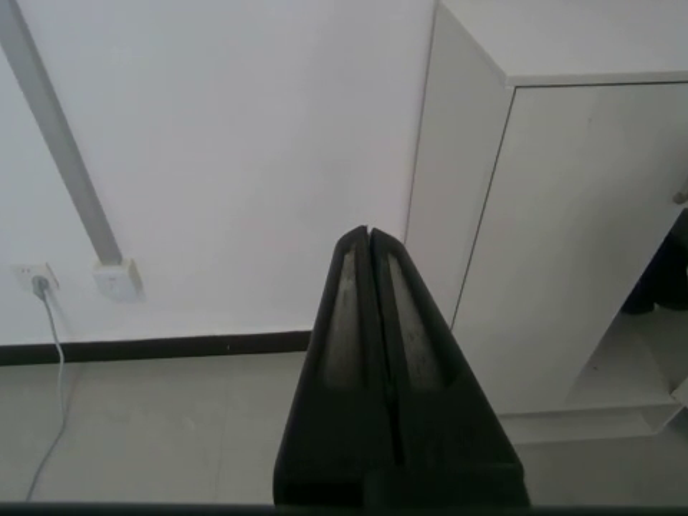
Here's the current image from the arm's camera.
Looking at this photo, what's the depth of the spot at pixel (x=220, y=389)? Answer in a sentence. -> From the viewpoint of this photo, the spot at pixel (x=220, y=389) is 98.1 cm away.
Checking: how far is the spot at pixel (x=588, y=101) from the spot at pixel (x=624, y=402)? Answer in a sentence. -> Taking depth into account, the spot at pixel (x=588, y=101) and the spot at pixel (x=624, y=402) are 65.4 cm apart.
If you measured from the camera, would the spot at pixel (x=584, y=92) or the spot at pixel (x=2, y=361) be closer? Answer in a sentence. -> Depth-wise, of the spot at pixel (x=584, y=92) and the spot at pixel (x=2, y=361), the nearer is the spot at pixel (x=584, y=92).
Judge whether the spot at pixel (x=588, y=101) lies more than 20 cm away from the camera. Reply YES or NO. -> YES
